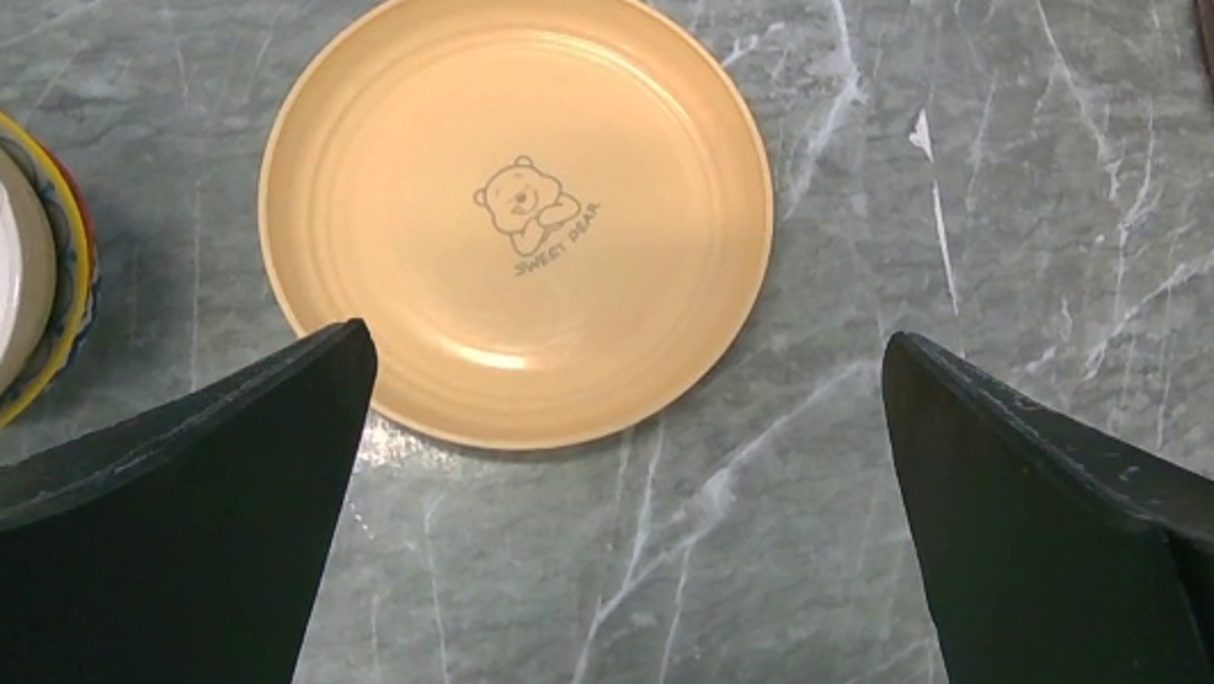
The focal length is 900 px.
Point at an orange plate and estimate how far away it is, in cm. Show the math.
Pixel: (517, 170)
Edges: (342, 35), (696, 380)
Size in the image = sqrt((696 - 342)^2 + (380 - 35)^2) = 494 px
True size: about 19.8 cm
Depth = focal length * true size / size in the image = 900 * 19.8 / 494 = 36.1 cm
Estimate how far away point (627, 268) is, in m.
0.372
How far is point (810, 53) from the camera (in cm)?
42.3
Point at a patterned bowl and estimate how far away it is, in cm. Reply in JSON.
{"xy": [76, 293], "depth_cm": 27.1}
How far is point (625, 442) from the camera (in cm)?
35.5
